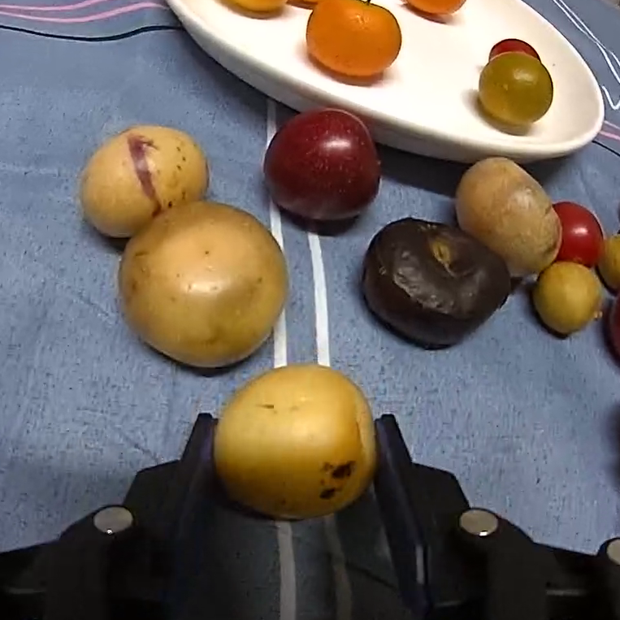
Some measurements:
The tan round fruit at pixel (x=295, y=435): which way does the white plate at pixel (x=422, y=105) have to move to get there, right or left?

Left

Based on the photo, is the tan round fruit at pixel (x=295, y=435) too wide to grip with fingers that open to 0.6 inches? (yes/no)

Yes

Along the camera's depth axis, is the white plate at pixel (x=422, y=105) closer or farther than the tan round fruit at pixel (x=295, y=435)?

Farther

